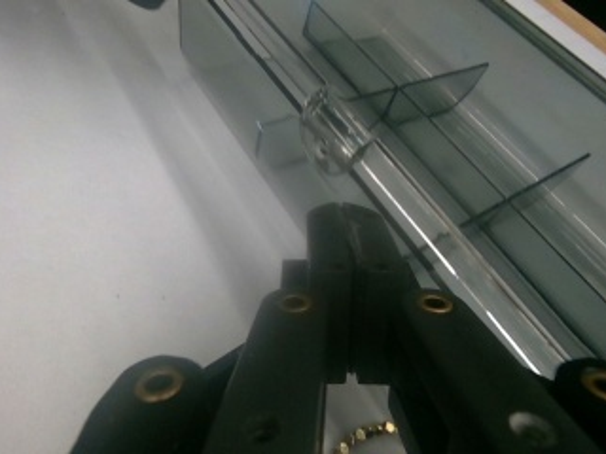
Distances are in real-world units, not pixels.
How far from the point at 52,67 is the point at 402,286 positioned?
0.523ft

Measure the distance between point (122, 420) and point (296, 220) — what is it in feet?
0.32

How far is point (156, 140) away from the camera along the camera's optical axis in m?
0.15

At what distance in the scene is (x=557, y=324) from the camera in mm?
136

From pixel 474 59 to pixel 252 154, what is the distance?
117 mm

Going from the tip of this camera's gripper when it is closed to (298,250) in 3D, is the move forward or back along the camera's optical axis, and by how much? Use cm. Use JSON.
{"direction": "forward", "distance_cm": 2.5}

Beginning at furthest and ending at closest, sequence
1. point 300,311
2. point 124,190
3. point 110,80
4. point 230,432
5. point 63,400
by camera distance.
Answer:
point 110,80, point 124,190, point 63,400, point 300,311, point 230,432

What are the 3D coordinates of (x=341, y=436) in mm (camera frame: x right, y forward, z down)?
(10, 108, 55)

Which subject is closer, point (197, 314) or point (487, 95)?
point (197, 314)

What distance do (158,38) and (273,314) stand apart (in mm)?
163

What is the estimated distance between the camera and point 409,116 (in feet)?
0.59

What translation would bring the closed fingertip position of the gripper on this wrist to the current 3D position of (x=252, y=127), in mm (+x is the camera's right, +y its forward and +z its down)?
(-27, 28, -40)

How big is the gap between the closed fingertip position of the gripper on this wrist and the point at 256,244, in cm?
3.4

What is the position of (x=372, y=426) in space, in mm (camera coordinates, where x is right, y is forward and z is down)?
(19, 111, 54)

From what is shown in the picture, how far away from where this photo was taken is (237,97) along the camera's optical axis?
13.9 centimetres

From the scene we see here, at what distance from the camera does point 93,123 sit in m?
0.15

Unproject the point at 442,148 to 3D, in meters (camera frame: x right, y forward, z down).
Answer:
(0.062, 0.181, -0.035)

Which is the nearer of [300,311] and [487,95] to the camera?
[300,311]

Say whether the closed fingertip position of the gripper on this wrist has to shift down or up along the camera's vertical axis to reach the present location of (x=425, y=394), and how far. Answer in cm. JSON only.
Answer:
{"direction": "down", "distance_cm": 1.9}

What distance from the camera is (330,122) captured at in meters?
0.10

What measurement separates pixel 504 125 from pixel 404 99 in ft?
0.19

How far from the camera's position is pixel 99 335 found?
0.357 feet

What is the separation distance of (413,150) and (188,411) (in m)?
0.15

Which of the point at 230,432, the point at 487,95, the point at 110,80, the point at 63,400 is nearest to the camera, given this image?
the point at 230,432

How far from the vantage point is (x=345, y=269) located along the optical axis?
7.7 centimetres

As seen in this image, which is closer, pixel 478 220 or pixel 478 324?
pixel 478 324

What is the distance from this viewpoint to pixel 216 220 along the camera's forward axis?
0.14 m
